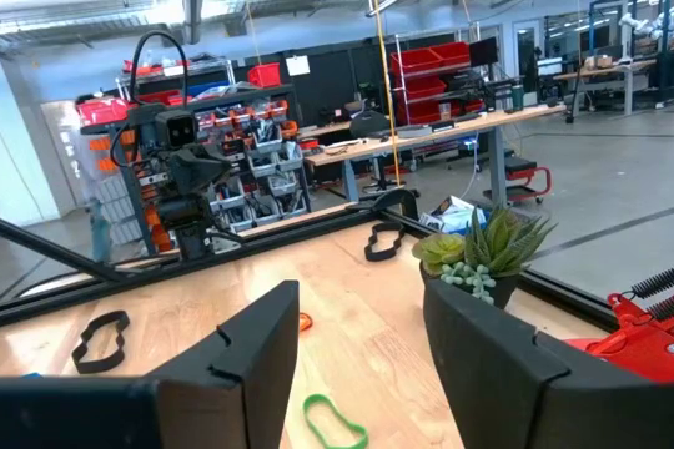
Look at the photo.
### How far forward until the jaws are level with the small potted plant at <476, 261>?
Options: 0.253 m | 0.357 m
0.253 m

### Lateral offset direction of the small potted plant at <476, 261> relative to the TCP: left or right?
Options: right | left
right

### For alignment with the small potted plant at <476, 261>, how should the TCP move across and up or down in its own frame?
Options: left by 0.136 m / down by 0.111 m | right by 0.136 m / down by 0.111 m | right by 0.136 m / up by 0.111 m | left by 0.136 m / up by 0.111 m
right by 0.136 m / down by 0.111 m

